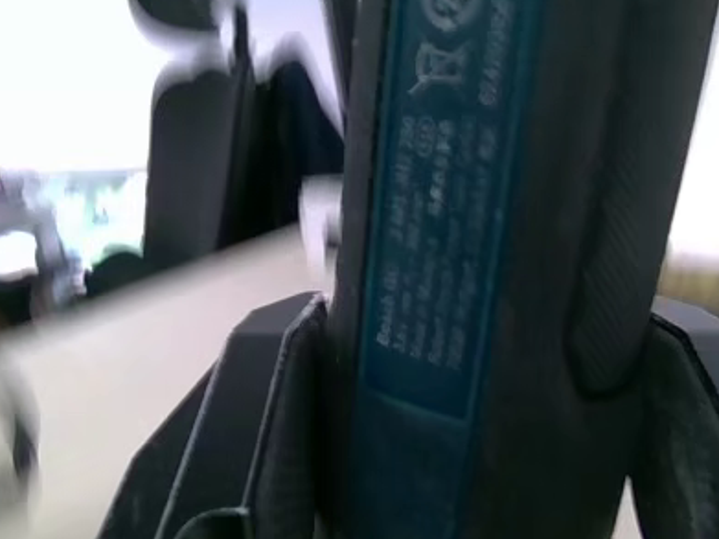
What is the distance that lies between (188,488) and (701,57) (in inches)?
2.35

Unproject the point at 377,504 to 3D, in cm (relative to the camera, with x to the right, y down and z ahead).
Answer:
(0.2, 2.6, 7.8)

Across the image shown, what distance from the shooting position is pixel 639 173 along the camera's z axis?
0.214 feet

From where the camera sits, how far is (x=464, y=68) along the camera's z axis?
64 mm

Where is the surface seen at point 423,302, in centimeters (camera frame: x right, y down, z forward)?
(0.6, 0.3, 7.0)

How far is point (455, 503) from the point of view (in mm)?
74

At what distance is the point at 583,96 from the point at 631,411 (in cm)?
3.4

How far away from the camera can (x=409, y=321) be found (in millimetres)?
71

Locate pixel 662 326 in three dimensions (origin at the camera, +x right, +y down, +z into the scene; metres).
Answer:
(0.032, 0.006, 0.075)

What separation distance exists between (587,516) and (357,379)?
0.097 feet

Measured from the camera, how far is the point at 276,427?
6.6 centimetres

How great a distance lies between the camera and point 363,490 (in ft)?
0.257

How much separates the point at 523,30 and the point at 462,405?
0.115 ft

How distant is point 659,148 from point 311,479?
0.050 m

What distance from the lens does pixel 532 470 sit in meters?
0.072

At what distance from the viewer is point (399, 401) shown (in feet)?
0.239

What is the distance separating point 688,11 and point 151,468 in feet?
0.205

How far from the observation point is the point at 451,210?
0.218 feet
